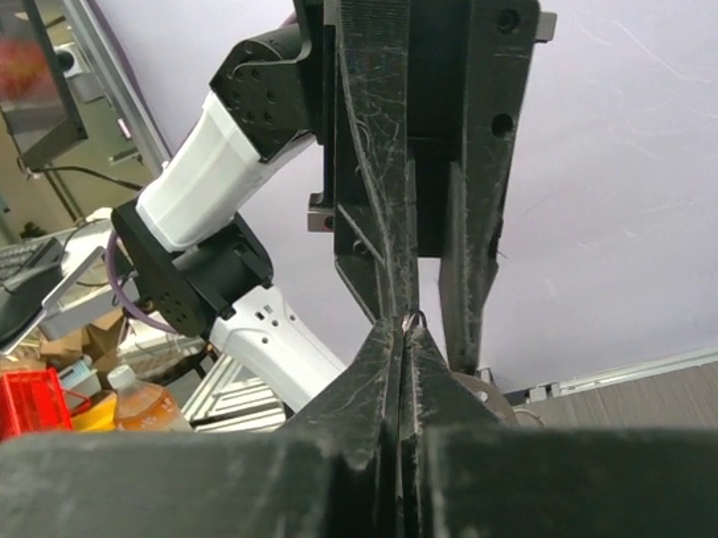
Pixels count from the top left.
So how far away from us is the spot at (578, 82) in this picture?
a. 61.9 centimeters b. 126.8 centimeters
a
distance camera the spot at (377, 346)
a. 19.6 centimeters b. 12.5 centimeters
b
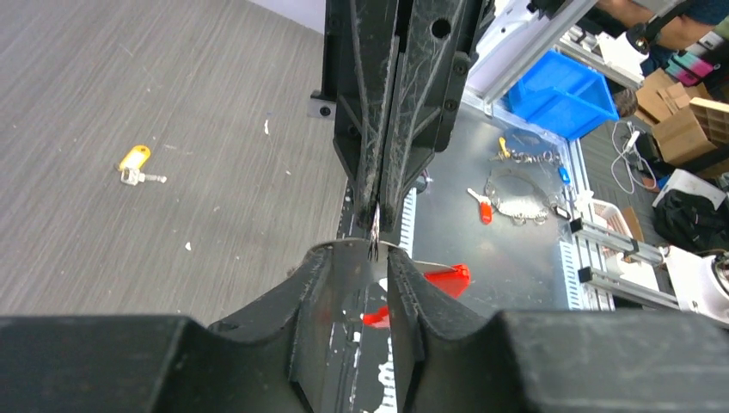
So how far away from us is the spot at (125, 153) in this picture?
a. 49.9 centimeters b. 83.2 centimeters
a
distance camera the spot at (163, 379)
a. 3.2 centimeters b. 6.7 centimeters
a
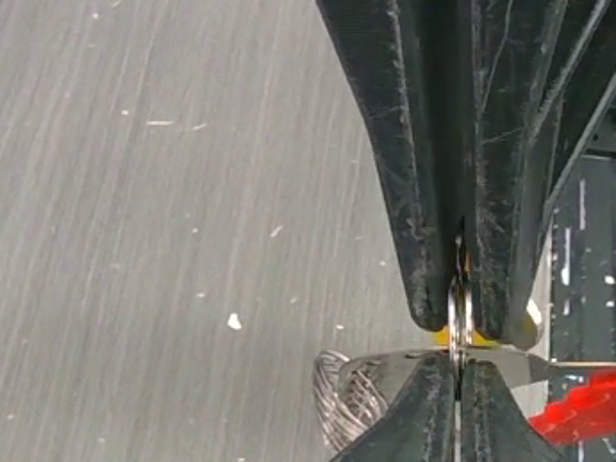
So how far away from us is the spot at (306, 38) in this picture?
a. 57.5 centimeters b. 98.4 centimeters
a
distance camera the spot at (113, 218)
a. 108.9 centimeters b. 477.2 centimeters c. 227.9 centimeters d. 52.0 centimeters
d
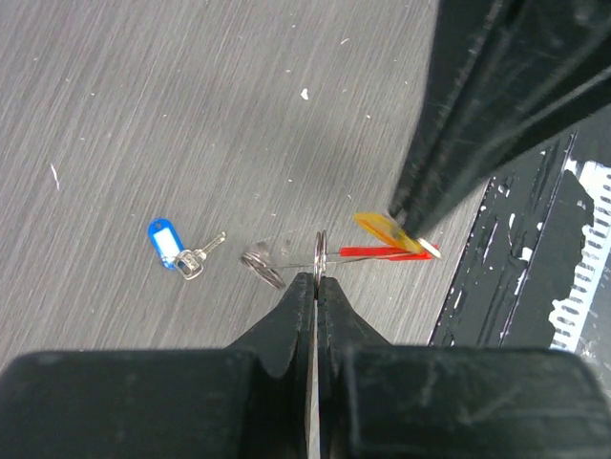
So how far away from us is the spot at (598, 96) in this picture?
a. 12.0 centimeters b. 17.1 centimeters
a
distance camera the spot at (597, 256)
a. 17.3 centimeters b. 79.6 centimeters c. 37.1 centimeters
c
